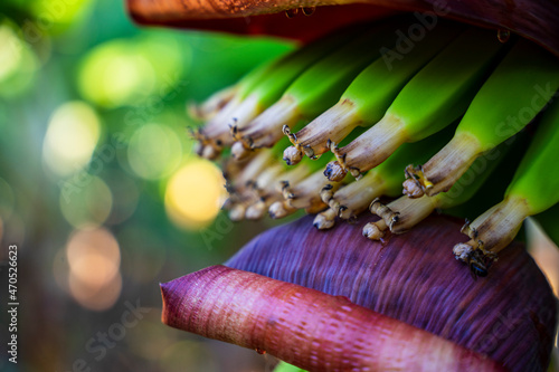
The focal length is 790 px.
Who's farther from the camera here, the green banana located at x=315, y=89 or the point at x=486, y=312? the green banana located at x=315, y=89
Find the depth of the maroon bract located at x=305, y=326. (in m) 0.281m
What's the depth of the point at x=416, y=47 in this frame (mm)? 350mm
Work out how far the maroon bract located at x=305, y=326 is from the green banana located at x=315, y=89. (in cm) 11.8cm
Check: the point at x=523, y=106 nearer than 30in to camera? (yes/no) yes
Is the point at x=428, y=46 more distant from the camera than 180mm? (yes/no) yes
